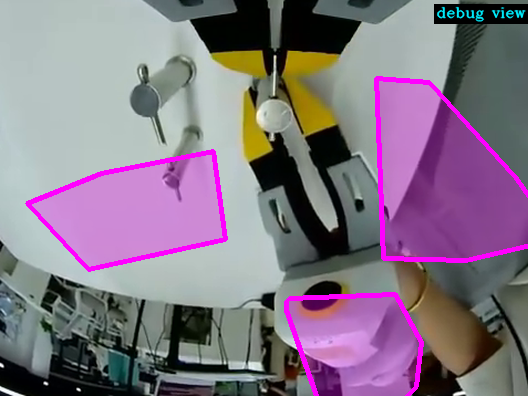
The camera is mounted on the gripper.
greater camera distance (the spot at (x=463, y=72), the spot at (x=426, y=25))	the spot at (x=463, y=72)
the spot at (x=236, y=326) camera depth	1.779 meters
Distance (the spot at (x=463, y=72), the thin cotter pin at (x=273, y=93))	0.205 meters
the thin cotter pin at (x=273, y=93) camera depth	0.111 meters
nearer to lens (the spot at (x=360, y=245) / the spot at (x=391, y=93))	the spot at (x=360, y=245)
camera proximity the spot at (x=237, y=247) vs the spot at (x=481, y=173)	the spot at (x=481, y=173)
